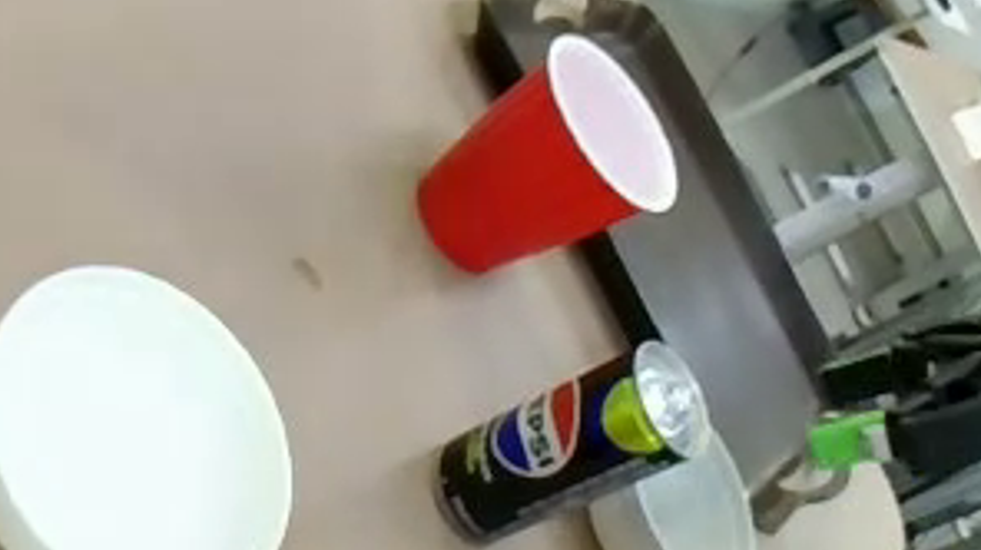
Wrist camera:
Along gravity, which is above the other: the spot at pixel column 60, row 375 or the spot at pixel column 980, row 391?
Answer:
spot at pixel column 980, row 391
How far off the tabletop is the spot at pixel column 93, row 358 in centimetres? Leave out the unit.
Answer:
5.0
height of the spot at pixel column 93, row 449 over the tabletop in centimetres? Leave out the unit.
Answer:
5.0
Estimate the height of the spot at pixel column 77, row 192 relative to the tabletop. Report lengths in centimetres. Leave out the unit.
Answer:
0.0
